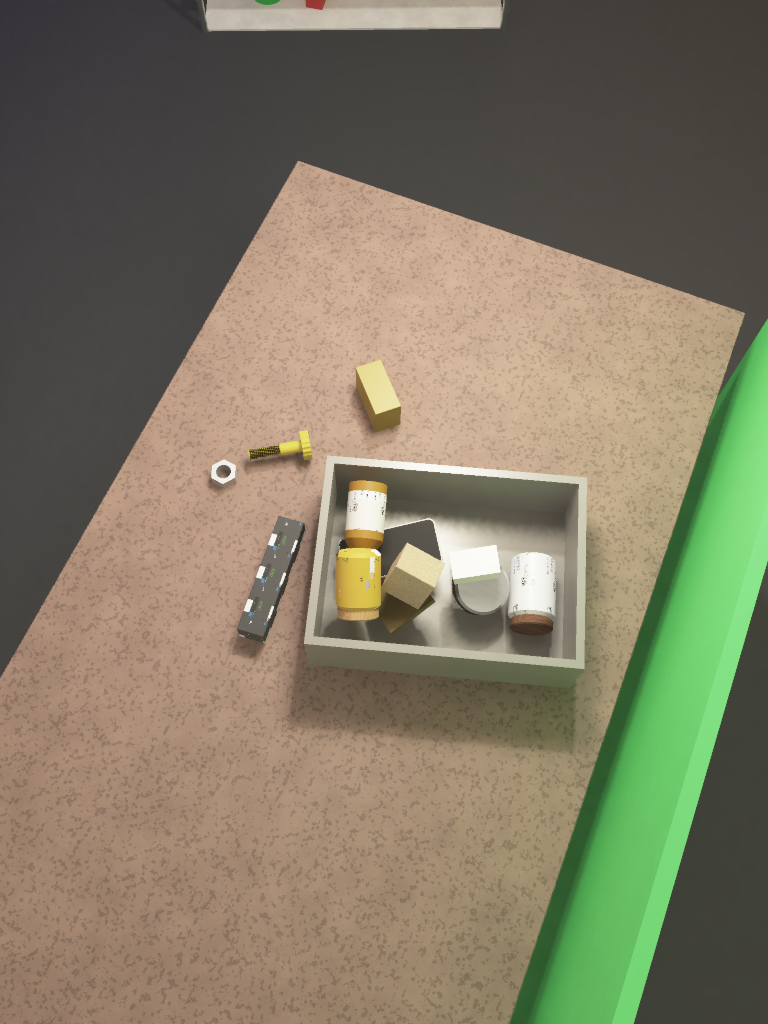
Operator: Please compute the straight-line distance between the spot at (x=438, y=502) and the bolt near (x=285, y=448).
a. 27cm b. 58cm c. 128cm
Robot: a. 27cm
Operator: Please compute the straight-line distance between the block near (x=378, y=396) and the jar near (x=532, y=593).
a. 12cm b. 27cm c. 41cm d. 18cm
Robot: c. 41cm
Operator: Please compute the straight-line distance between the box near (x=271, y=579) and the spot at (x=698, y=520).
a. 73cm b. 115cm c. 46cm
Robot: a. 73cm
Operator: Please compute the straight-line distance between the spot at (x=364, y=522) and the spot at (x=336, y=509).
a. 15cm b. 24cm
Robot: a. 15cm
Operator: Please compute the straight-line distance between the spot at (x=370, y=410) and the spot at (x=337, y=399).
a. 8cm b. 34cm c. 71cm d. 16cm
Robot: a. 8cm
Operator: What's the range from the camera to the jar near (x=532, y=593)?
a. 263cm b. 152cm c. 88cm d. 453cm
Robot: b. 152cm
Operator: What is the distance between the camera and the block near (x=378, y=396)?
a. 166cm b. 288cm c. 499cm d. 864cm
Robot: a. 166cm
Operator: The spot at (x=336, y=509) is how far from the camera?
a. 165cm b. 102cm
Robot: a. 165cm
